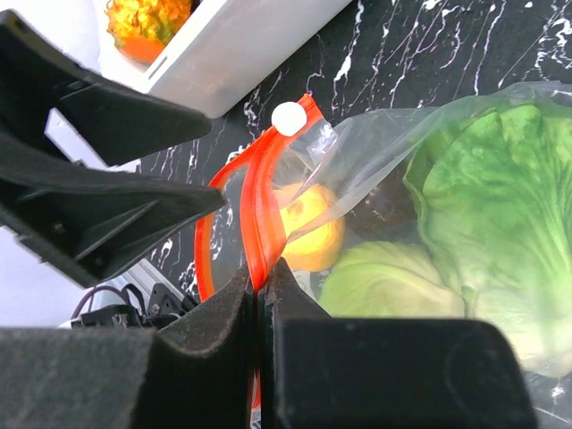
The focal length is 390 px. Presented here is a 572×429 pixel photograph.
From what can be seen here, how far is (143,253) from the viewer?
20.7 centimetres

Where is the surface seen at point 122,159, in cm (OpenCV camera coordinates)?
(-10.8, -3.6, 25.6)

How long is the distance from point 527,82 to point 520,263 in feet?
0.460

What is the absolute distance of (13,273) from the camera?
65.7 cm

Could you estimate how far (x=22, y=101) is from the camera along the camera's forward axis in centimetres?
19.8

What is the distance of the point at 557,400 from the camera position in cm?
26.9

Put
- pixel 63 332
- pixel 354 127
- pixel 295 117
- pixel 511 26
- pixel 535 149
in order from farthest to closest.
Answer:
1. pixel 354 127
2. pixel 511 26
3. pixel 535 149
4. pixel 295 117
5. pixel 63 332

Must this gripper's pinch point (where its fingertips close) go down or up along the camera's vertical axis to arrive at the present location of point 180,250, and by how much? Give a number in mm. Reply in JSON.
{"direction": "down", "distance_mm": 36}

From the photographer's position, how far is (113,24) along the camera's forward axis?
437 millimetres

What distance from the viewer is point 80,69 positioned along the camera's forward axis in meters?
0.221

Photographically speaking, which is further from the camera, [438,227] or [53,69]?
[438,227]

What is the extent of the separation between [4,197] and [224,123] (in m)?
0.404

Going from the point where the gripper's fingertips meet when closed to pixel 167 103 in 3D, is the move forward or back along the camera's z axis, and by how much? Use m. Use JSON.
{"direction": "forward", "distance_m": 0.092}

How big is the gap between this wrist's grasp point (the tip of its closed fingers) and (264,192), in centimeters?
2.7

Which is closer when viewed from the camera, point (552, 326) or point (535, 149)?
point (552, 326)

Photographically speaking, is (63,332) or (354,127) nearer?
(63,332)

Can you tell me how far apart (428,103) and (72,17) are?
1.769 ft

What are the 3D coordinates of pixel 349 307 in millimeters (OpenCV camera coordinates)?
(40, 59, 244)

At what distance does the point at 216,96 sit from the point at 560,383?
0.436 metres

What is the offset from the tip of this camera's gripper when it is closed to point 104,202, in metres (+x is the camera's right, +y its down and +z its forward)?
(-0.075, -0.024, 0.031)

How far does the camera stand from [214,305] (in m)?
0.097

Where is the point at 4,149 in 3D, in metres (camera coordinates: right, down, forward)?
(-0.108, -0.025, 0.147)

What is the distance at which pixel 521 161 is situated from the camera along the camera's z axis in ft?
0.933

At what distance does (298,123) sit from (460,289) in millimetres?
175

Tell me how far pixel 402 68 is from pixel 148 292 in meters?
0.507

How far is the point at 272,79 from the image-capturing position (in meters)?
0.482

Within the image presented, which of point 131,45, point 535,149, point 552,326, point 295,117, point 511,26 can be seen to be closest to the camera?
point 295,117
